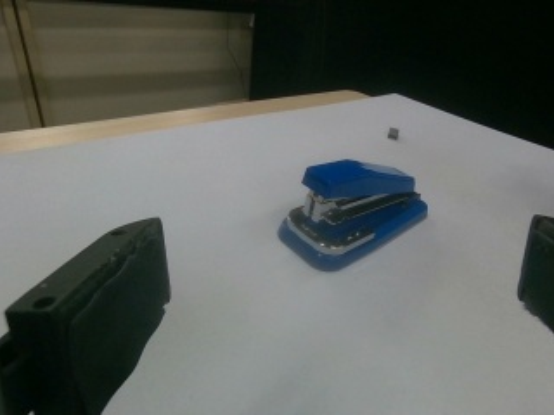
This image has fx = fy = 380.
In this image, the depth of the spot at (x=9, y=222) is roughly 26 cm.
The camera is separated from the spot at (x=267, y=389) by 17 cm.
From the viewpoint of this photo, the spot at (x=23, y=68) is 123 cm away.
